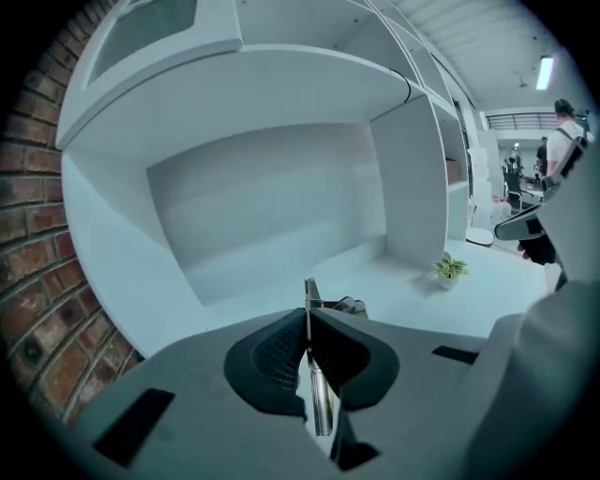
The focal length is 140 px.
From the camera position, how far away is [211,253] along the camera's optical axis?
1.329 feet

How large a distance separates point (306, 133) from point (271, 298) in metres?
0.556

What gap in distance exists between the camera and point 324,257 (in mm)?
552

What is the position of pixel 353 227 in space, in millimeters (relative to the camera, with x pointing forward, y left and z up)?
(573, -212, 52)

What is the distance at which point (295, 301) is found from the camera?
16.62 inches

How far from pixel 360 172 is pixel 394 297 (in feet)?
1.578

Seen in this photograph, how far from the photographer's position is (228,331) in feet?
0.221

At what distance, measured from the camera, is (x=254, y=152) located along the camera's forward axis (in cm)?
38.6

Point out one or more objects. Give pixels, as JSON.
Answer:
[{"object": "clip", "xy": [313, 296]}]

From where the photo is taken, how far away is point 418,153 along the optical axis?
282mm

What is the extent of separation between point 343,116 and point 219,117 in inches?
12.86

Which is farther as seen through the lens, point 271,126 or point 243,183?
point 243,183

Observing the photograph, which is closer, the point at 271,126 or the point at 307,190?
the point at 271,126

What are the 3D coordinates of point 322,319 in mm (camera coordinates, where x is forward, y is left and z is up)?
(87, -13, -53)

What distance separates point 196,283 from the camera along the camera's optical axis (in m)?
0.403

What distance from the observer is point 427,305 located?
0.260m

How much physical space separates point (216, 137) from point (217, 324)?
1.677 ft

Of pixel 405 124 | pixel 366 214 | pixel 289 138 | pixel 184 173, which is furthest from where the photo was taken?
pixel 366 214
